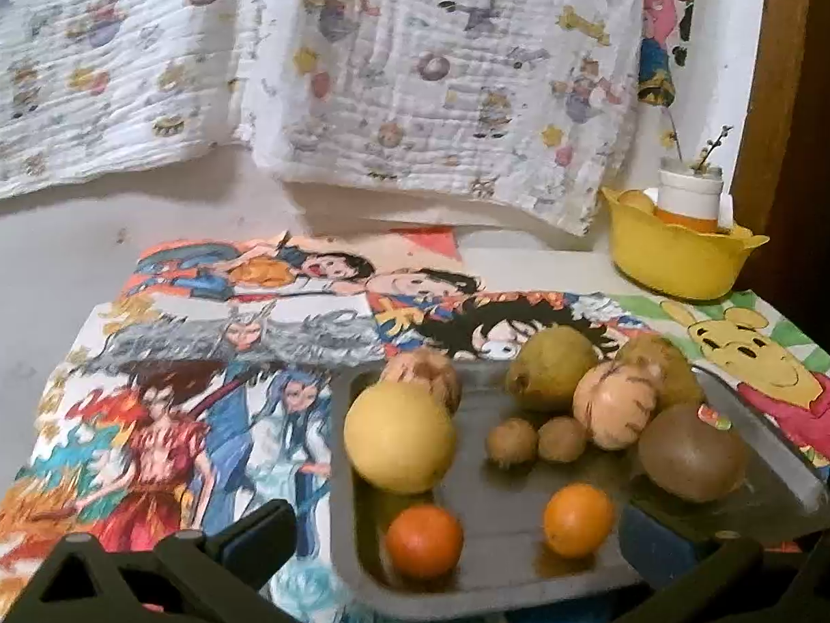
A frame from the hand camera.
farther from lens, the wooden post or the metal tray	The wooden post
farther from lens, the yellow round fruit or the yellow bowl	The yellow bowl
depth at the sticker	26 cm
the wooden post at (788, 79)–the yellow round fruit at (401, 438) distance	68 cm
